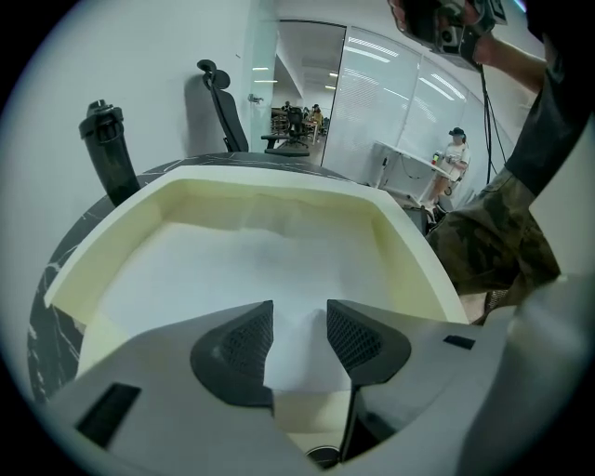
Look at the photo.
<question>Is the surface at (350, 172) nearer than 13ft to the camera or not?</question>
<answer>Yes.</answer>
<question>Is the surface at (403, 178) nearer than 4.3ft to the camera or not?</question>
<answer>No.</answer>
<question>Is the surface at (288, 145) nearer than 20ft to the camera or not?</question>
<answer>Yes.</answer>
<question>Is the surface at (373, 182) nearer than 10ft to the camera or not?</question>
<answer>Yes.</answer>
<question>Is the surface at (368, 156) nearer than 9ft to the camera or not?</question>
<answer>Yes.</answer>
